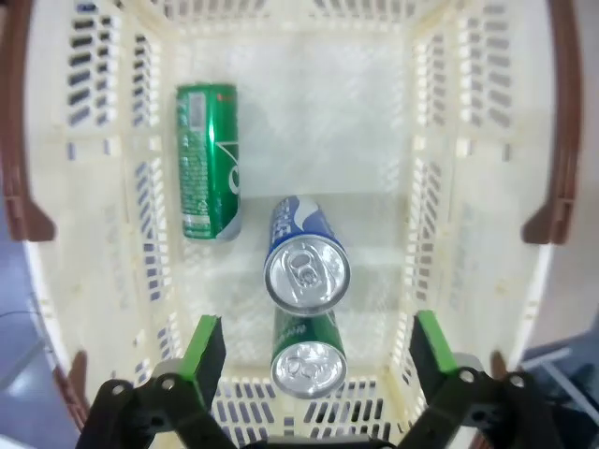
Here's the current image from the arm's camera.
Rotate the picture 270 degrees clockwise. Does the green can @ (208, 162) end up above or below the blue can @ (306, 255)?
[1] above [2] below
2
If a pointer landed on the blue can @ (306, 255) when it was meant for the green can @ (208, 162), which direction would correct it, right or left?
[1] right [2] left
2
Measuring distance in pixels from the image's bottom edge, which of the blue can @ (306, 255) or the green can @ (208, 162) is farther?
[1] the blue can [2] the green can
2
